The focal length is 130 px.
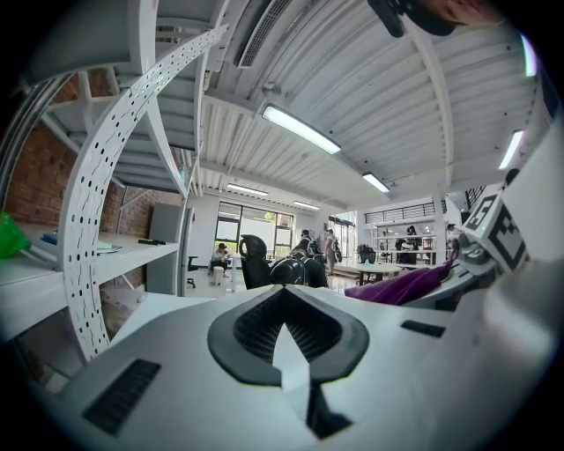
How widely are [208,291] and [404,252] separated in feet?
17.31

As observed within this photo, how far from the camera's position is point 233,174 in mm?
3204

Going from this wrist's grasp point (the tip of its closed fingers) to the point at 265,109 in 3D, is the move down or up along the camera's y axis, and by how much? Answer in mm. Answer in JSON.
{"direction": "up", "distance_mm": 1284}

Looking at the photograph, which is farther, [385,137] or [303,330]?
[385,137]

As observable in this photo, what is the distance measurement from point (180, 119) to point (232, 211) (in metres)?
3.93

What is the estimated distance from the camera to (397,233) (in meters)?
3.60

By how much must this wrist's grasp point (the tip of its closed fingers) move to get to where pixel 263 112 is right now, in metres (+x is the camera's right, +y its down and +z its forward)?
(-0.210, -1.276, 1.123)

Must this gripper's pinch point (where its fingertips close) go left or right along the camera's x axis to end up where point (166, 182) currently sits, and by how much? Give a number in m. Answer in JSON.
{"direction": "left", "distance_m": 0.799}

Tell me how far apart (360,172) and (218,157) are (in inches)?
128.70

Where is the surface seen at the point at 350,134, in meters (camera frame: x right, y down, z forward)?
(1.137, -1.459, 1.844)

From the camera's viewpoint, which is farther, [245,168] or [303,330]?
[245,168]

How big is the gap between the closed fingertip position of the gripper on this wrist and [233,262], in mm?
3233

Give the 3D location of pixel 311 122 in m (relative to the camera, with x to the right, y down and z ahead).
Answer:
(0.452, -1.523, 1.748)

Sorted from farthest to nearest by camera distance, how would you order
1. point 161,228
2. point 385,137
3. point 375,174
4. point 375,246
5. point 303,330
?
point 375,246 → point 375,174 → point 385,137 → point 161,228 → point 303,330

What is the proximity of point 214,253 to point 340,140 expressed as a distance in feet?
13.68

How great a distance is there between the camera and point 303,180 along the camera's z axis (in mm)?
3605

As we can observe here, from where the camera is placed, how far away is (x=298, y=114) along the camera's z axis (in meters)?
1.63

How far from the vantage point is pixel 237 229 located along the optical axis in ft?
14.52

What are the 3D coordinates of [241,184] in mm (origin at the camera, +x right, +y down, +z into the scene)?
(-1239, -1147, 3930)

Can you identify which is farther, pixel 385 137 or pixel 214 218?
pixel 214 218

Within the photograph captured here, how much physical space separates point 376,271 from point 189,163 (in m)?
4.26

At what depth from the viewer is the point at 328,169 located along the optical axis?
9.727ft

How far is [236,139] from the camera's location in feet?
7.32

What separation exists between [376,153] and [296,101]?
1.85m

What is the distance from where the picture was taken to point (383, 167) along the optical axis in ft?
8.21

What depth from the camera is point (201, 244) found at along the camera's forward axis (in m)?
3.96

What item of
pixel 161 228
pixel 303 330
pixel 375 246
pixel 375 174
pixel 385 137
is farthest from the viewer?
pixel 375 246
